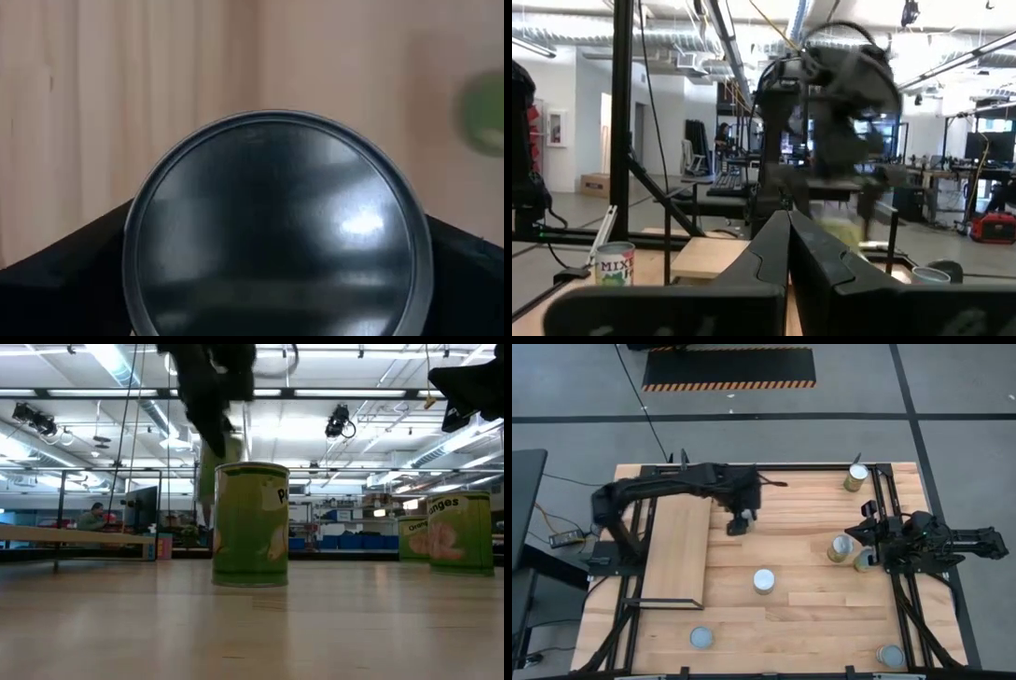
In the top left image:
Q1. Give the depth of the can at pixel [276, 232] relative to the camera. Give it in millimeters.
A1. ~83 mm

